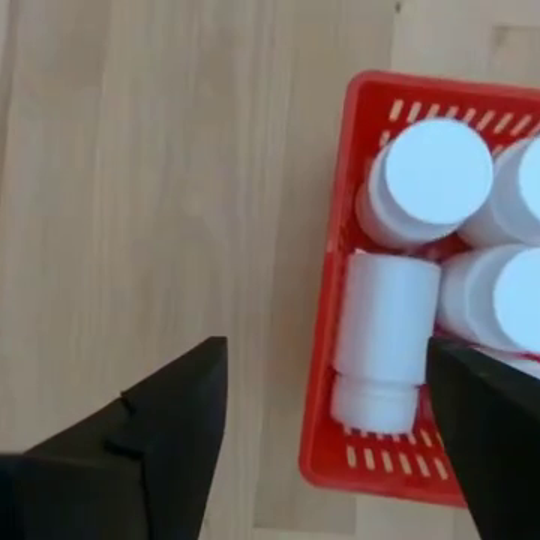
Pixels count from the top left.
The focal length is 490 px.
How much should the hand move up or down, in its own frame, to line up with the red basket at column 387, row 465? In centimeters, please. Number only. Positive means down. 7.8
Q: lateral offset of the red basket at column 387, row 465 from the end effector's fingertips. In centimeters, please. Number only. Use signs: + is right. 3.1
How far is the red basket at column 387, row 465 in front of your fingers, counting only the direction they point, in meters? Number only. 0.052
